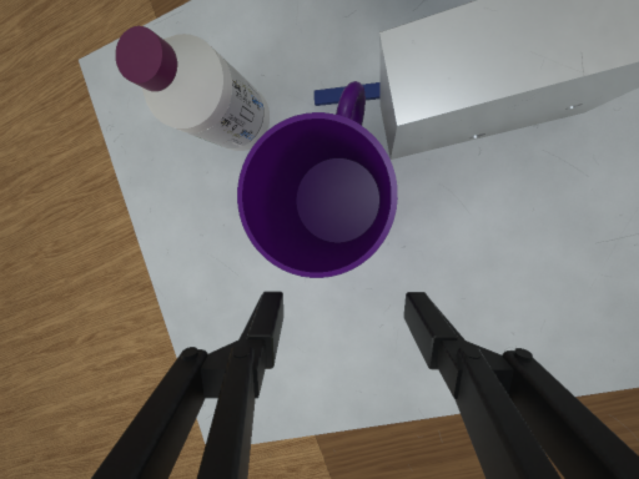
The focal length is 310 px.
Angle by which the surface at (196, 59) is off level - 55°
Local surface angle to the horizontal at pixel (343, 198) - 0°
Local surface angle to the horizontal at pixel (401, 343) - 0°
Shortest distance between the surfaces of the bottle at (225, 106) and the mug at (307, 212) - 45 mm
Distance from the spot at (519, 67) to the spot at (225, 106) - 173 mm
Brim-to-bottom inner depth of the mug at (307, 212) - 98 mm
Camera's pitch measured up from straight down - 13°
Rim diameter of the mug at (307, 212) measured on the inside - 89 mm
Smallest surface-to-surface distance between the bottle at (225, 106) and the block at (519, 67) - 100 mm
